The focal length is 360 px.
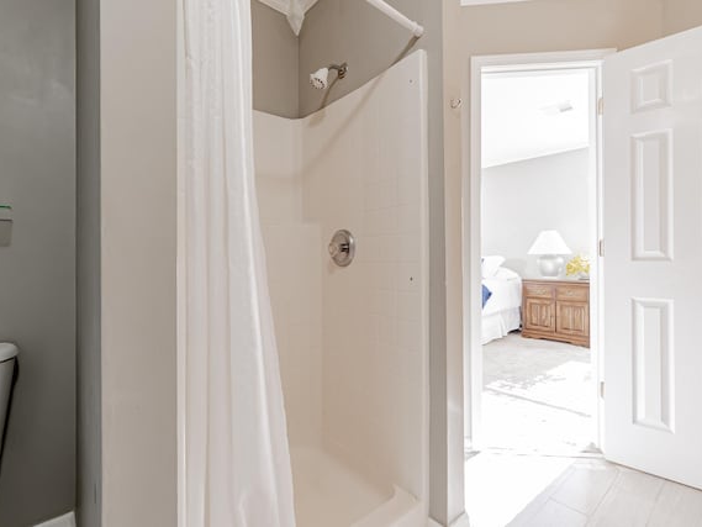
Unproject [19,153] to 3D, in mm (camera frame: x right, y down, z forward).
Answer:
(-1177, -389, 1277)

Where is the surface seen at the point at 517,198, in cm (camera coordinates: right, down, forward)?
(256, -100, 557)

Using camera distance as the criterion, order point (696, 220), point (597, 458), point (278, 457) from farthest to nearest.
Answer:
point (597, 458), point (696, 220), point (278, 457)

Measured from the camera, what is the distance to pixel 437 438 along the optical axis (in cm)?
121

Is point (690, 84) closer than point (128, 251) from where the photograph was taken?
No

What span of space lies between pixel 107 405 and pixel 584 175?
5.74 m

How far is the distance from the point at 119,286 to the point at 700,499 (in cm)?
224

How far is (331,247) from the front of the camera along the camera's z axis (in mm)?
1611

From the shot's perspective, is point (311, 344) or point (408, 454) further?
point (311, 344)

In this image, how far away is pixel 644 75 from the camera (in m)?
1.69

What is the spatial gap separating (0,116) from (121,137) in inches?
42.1

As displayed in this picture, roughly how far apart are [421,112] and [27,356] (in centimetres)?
164

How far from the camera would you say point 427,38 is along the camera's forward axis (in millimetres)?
1228

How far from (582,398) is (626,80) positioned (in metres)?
2.09

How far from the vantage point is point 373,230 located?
1.44 meters

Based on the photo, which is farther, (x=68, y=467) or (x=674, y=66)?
(x=674, y=66)

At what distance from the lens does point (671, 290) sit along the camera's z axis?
1.60 meters

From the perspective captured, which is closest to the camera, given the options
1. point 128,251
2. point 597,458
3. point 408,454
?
point 128,251

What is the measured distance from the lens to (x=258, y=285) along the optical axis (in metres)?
0.76

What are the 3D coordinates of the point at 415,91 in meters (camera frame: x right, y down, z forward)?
(0.22, -0.59, 1.24)

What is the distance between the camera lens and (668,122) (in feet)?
5.33

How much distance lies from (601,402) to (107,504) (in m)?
2.17

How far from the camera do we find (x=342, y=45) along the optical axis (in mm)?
1592
